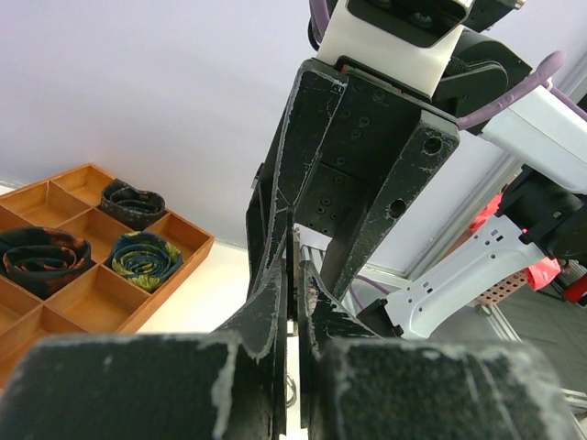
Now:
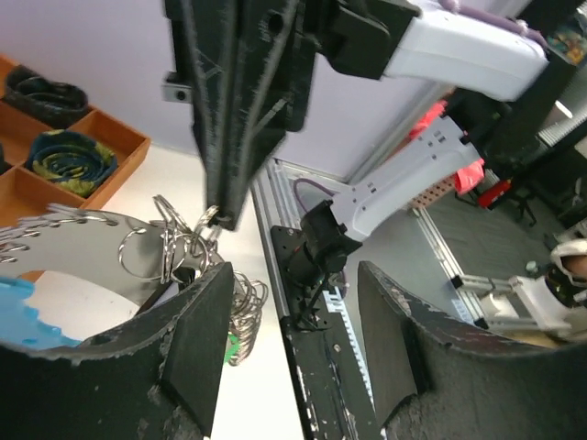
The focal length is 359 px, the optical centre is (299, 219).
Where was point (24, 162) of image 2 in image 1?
[105, 260]
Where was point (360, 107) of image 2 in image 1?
[415, 203]
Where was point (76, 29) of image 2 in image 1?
[162, 148]
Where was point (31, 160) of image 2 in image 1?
[111, 258]
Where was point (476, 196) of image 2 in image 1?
[562, 289]
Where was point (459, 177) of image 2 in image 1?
[531, 272]
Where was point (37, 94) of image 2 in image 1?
[124, 201]
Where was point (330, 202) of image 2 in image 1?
[384, 301]
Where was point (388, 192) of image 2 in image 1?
[445, 293]
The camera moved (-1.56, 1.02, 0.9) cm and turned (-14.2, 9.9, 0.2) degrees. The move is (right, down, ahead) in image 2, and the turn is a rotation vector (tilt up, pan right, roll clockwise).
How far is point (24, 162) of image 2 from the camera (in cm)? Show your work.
In image 1: (105, 260)
Lens distortion: small
Corrected for the turn = (105, 260) rotated by (14.2, -9.9, -0.2) degrees = (15, 171)
Shift in x = 15 - 24 = -9 px, too small to triangulate
Depth by eye ~ 42.0 cm
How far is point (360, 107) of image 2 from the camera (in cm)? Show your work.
In image 1: (415, 203)
Lens distortion: small
Corrected for the turn = (415, 203) rotated by (14.2, -9.9, -0.2) degrees = (352, 113)
Shift in x = 352 - 360 = -8 px, too small to triangulate
Depth by eye ~ 75.8 cm
